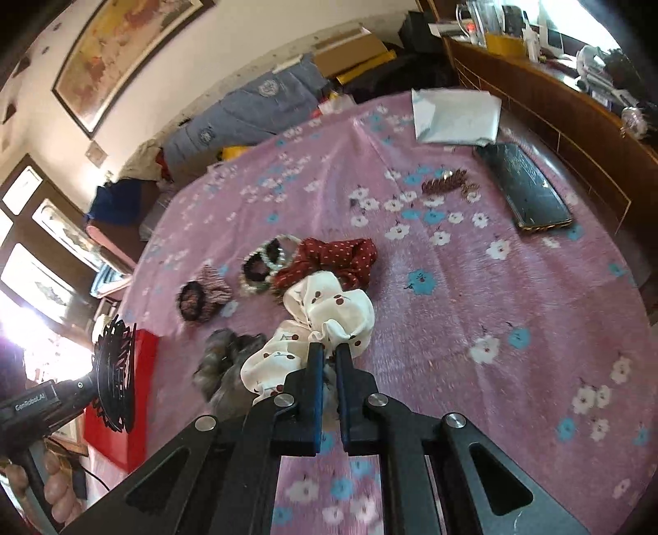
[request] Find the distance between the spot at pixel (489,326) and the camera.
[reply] 17.1 centimetres, roughly.
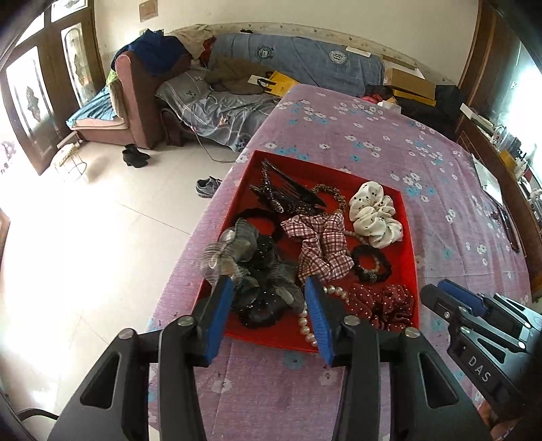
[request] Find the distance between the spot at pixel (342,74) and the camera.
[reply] 116.5 centimetres, roughly.
